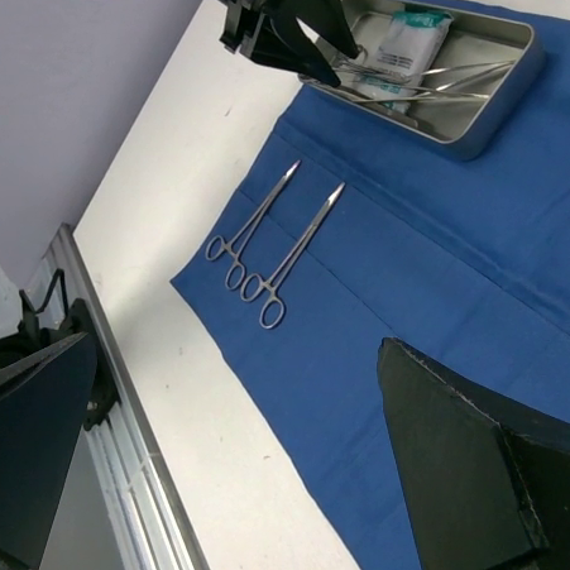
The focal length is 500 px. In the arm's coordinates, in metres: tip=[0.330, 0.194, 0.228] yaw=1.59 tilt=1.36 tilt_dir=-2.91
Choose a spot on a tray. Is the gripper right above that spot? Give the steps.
Tray: pixel (459, 129)
Going straight down, the gripper lands at: (502, 418)
Error right in the image ≈ 0.009 m (as if seen from straight overhead; perspective puts the point's pixel left of the landing spot)
Error up in the image ≈ 0.203 m
Image right, in the arm's axes = (cos(yaw), sin(yaw)) = (cos(1.59), sin(1.59)) = (-0.019, 1.000)
Image up, in the arm's axes = (-sin(yaw), cos(yaw)) = (-1.000, -0.019)
Move = error right × image right + error up × image up = 0.009 × (-0.019, 1.000) + 0.203 × (-1.000, -0.019) = (-0.203, 0.005) m
Target = tip + move = (0.330, 0.194) + (-0.203, 0.005) = (0.127, 0.199) m
Distance to move = √((-0.203)² + 0.005²) = 0.203 m
Lined up (within 0.02 m)? 0.203 ≥ 0.02, so no
